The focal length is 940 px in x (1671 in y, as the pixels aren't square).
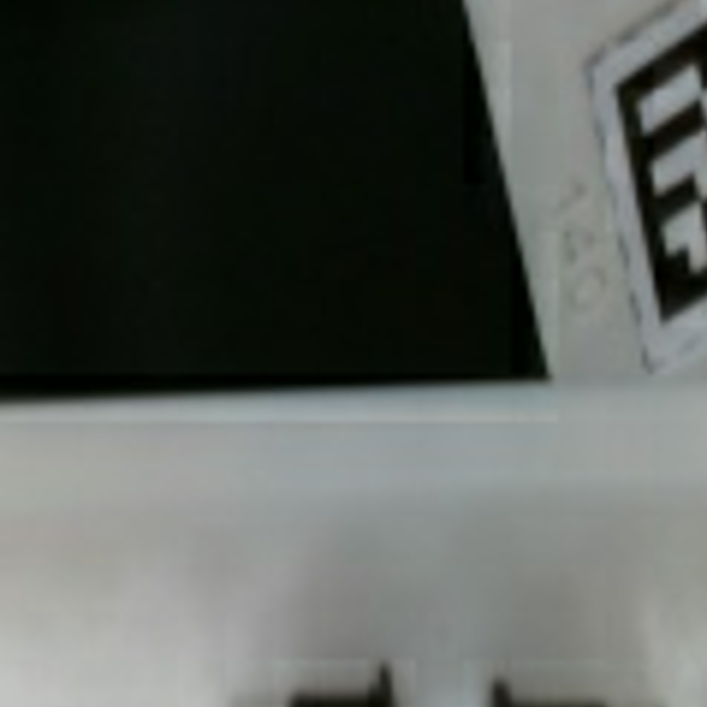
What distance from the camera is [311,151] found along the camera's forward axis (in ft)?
0.44

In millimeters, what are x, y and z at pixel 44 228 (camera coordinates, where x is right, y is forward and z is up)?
(-45, 137, 10)

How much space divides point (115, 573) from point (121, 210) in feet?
0.22

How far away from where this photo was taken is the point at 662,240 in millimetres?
120

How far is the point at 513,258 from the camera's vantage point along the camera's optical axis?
135mm

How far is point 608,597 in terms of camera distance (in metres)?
0.07

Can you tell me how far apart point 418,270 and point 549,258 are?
21mm

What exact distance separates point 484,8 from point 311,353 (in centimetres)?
4.0

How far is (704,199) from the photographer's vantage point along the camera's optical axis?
119 mm

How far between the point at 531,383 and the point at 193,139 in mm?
53

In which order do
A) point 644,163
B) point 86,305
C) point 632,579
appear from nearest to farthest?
point 632,579
point 644,163
point 86,305

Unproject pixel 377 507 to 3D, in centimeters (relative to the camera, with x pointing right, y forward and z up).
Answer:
(0.2, 7.2, -0.7)

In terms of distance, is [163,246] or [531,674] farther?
[163,246]

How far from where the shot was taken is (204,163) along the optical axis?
0.13 meters

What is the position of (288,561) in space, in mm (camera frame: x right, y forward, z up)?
(-5, 73, -9)

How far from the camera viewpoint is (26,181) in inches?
5.35

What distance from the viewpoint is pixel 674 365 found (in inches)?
4.85

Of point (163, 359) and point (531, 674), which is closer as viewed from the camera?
point (531, 674)

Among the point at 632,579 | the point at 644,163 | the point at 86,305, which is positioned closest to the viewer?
the point at 632,579

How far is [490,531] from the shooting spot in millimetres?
72

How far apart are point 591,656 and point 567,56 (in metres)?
0.06

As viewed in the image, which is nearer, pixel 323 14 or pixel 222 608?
pixel 222 608
